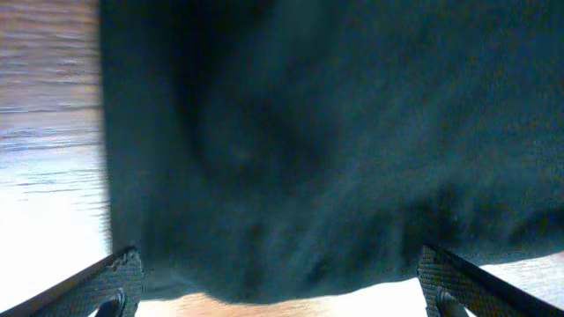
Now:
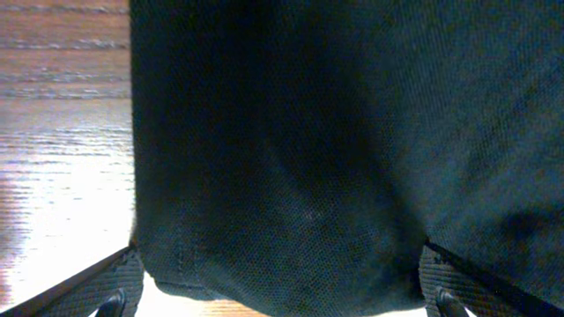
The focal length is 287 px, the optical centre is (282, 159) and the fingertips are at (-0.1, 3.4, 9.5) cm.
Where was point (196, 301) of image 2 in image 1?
[163, 302]
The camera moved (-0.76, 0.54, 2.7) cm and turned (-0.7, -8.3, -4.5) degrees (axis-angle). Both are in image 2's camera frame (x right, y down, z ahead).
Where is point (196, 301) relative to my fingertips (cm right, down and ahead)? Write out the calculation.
In image 1: (163, 302)
Lens distortion: small
With the camera's turn undone = (163, 302) rotated by (0.7, 8.3, 4.5) degrees = (200, 283)
Disparity in y = 283 - 301 = -18 px
Pixels from centre = 283 - 159 = 124 px
Depth = (focal length × move down - pixels from centre × move ahead) / disparity = (287 × 0.54 - 124 × 2.7) / (-18) = (154.98 - 334.8) / (-18) = -179.82 / (-18) = 10.0 cm
Right of the camera = (x - centre x) × depth / focal length = (196 - 282) × 10.0 / 287 = -3.0 cm
Down from the camera = (y - centre y) × depth / focal length = (301 - 159) × 10.0 / 287 = 4.9 cm
From the fingertips = (right, down, depth) - fingertips = (-3.0, 4.9, 10.0) - (-0.1, 3.4, 9.5) = (-2.9, 1.5, 0.5) cm
Is that point where the fingertips would close? maybe
